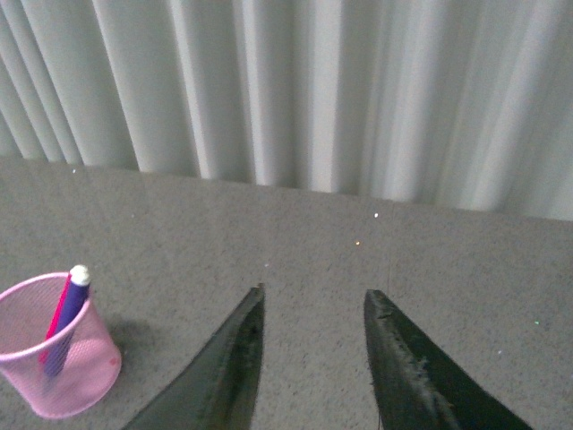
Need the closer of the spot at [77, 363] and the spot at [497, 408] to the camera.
spot at [497, 408]
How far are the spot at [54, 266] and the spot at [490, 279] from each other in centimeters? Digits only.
57.0
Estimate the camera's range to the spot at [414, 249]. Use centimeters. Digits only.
48.8
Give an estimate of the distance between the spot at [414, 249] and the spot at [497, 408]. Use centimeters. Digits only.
44.9
